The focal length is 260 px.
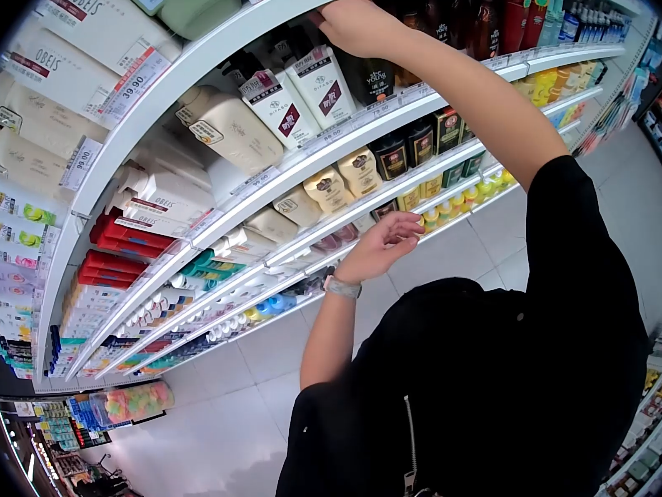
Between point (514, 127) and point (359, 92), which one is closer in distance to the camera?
point (514, 127)

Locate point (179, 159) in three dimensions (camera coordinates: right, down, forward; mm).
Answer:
(-332, -193, 465)

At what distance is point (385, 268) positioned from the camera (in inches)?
15.66

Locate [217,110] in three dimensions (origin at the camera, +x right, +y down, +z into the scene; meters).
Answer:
(-0.165, -0.198, 0.303)

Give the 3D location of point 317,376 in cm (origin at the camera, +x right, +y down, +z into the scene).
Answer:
(-2.6, 22.2, 40.8)

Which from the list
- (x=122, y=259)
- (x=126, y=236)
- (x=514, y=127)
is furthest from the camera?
(x=122, y=259)

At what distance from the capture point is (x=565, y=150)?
0.578ft

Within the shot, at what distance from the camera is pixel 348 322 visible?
43.0 centimetres

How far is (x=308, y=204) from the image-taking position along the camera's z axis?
687 mm

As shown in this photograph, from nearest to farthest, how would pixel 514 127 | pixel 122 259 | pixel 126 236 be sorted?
pixel 514 127 < pixel 126 236 < pixel 122 259

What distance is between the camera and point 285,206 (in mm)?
624

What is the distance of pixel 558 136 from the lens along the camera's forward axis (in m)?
0.179

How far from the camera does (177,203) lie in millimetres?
402

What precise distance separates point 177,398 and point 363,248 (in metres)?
2.266

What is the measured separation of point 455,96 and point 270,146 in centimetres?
31.6

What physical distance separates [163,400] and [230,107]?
7.693ft

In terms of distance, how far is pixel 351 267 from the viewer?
0.406 m

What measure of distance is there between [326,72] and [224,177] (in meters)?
0.329

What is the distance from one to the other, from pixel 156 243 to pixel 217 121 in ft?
1.017

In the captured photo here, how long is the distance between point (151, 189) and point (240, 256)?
0.398 m

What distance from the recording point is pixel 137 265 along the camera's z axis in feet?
1.620

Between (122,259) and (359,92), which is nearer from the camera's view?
(359,92)
